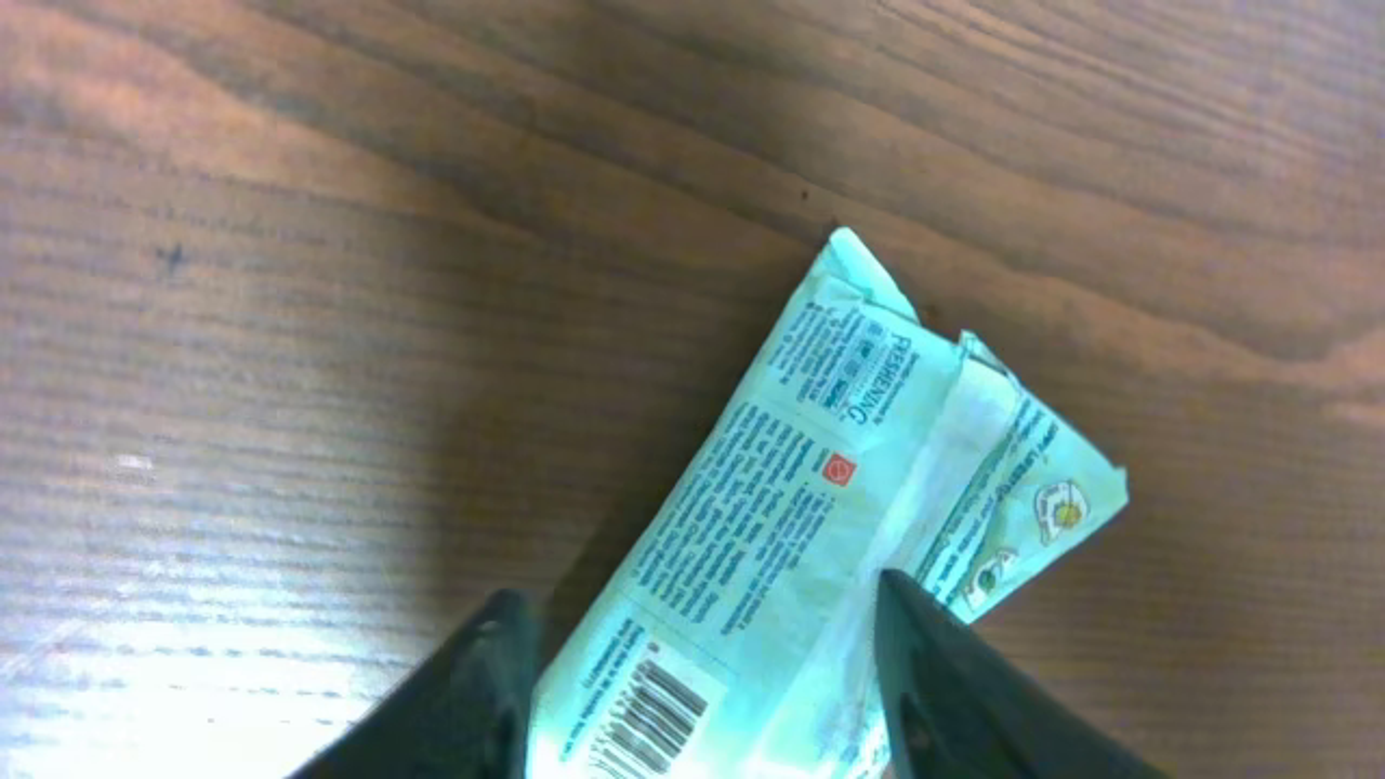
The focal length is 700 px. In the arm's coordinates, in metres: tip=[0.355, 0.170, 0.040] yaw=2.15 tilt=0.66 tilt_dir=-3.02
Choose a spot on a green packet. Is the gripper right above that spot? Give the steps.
Green packet: at (888, 461)
Where the gripper would land: (632, 610)
Error right in the image: about 0.045 m
Error up in the image: about 0.027 m
Image right, in the arm's axes = (cos(yaw), sin(yaw)) = (cos(2.15), sin(2.15)) = (-0.547, 0.837)
Image up, in the arm's axes = (-sin(yaw), cos(yaw)) = (-0.837, -0.547)
Move = error right * image right + error up * image up = 0.045 * (-0.547, 0.837) + 0.027 * (-0.837, -0.547) = (-0.047, 0.023) m
New position = tip + move = (0.355, 0.170) + (-0.047, 0.023) = (0.308, 0.193) m
Distance to move = sqrt((-0.047)^2 + 0.023^2) = 0.052 m
Lined up (within 0.02 m)? 0.052 >= 0.02, so no
